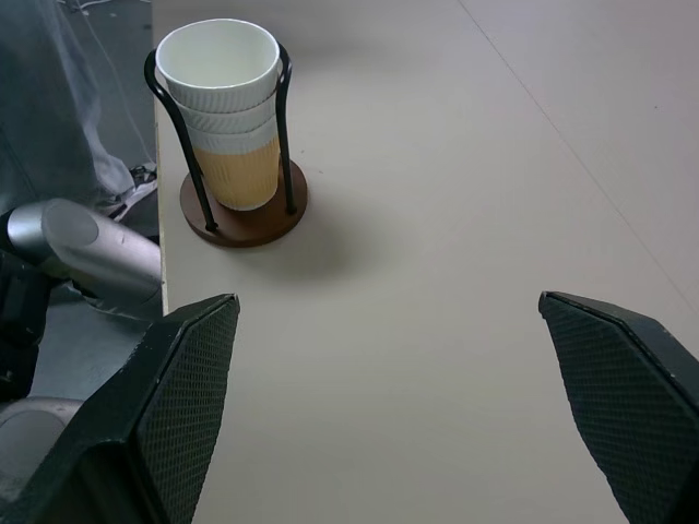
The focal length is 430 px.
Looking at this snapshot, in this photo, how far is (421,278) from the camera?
12.93 inches

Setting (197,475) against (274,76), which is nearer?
(197,475)

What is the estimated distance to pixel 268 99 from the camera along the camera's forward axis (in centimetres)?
26.8

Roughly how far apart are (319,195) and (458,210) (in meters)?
0.12

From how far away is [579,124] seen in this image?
0.44 meters

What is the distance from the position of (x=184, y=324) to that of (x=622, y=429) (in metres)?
0.08

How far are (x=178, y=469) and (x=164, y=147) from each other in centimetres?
37.1

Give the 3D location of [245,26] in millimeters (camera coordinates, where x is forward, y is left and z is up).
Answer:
(275, 64, 152)

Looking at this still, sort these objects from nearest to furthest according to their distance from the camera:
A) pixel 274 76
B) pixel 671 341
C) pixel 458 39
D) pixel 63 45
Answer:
pixel 671 341, pixel 274 76, pixel 458 39, pixel 63 45

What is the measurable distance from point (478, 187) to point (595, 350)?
0.32m

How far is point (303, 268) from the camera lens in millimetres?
329

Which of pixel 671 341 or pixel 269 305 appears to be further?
pixel 269 305

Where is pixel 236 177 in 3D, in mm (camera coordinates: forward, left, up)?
(308, 78, 61)

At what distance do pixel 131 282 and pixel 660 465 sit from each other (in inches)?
21.70

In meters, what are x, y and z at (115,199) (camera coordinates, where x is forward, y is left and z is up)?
(1.195, 0.642, 0.176)

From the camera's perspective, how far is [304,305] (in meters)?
0.31

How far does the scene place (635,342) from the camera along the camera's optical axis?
0.07 meters

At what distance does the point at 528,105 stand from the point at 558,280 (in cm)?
22.0

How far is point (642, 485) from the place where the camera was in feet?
0.22

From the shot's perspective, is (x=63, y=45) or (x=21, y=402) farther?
(x=63, y=45)

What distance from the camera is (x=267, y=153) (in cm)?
30.5

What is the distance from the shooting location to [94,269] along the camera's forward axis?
0.48 meters

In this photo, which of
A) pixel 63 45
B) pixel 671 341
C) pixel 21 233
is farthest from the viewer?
pixel 63 45
